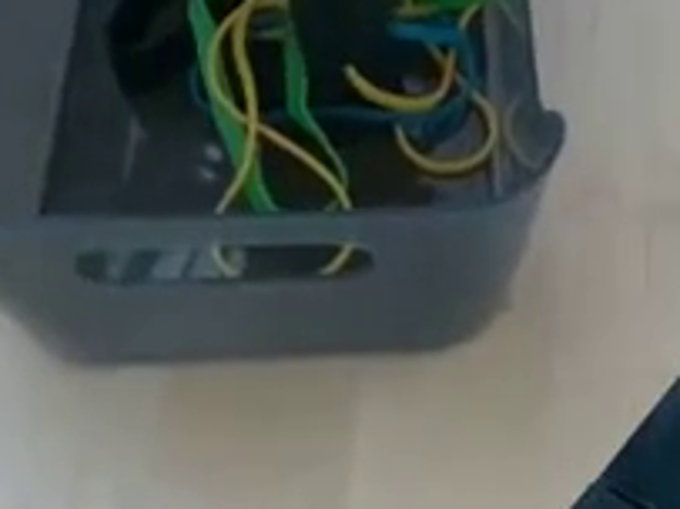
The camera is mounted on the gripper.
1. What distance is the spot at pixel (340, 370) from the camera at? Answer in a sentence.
That's 28.2 cm.
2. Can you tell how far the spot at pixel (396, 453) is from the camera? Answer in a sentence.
The camera is 27.0 cm from the spot at pixel (396, 453).
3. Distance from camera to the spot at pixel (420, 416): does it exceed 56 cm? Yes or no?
no
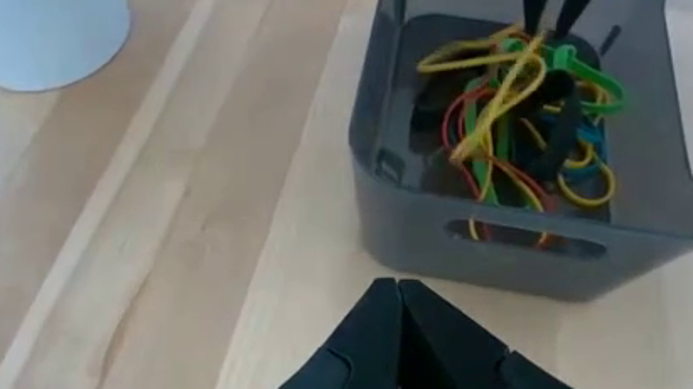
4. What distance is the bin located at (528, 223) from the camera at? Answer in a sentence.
That's 18.6 cm.
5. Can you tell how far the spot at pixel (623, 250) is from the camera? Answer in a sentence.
The camera is 19.5 cm from the spot at pixel (623, 250).
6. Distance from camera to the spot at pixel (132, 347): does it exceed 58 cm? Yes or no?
no
